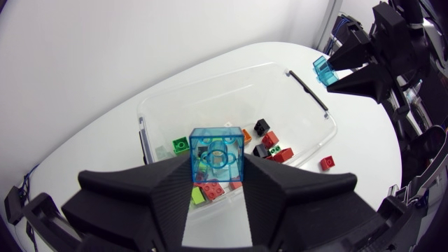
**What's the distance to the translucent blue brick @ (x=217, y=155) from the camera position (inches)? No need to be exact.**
3in.

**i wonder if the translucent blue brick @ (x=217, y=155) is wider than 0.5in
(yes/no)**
Yes.

